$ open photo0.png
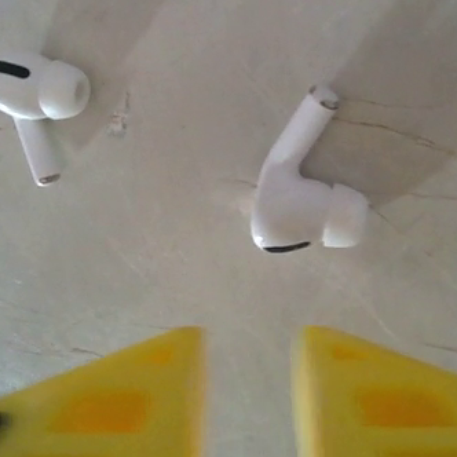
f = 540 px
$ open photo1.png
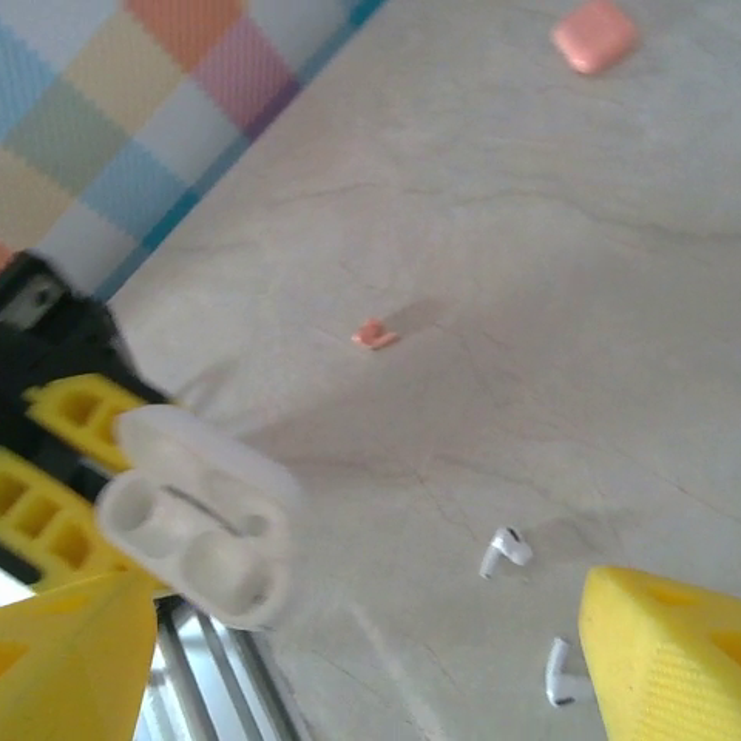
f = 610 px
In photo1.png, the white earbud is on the right.
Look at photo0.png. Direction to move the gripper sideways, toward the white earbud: left.
